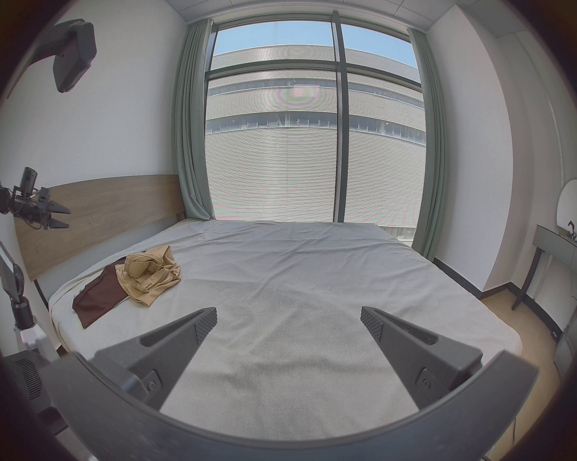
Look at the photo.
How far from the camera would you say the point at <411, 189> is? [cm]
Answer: Maybe 130.8 centimetres.
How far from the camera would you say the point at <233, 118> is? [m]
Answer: 1.297 metres.
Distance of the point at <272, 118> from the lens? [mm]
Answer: 1303 millimetres from the camera.
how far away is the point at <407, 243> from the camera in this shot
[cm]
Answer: It's roughly 147.5 centimetres from the lens.
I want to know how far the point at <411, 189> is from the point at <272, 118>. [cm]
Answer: Straight line: 156.8 centimetres.
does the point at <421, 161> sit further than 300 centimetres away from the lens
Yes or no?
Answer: No
